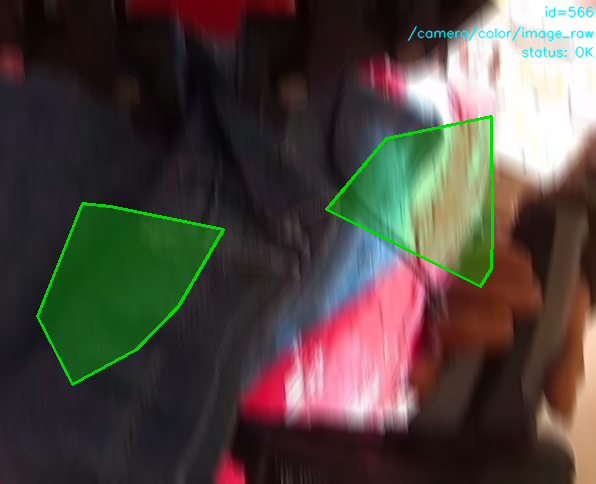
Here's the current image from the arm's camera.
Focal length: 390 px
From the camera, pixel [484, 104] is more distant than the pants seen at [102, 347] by 58.1 cm.
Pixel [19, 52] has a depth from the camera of 5.6 cm.
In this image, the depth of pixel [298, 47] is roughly 7.7 cm.
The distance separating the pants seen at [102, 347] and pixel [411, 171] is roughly 33.0 cm.
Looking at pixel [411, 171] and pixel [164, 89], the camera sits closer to pixel [164, 89].
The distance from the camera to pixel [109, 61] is 6.5 cm.
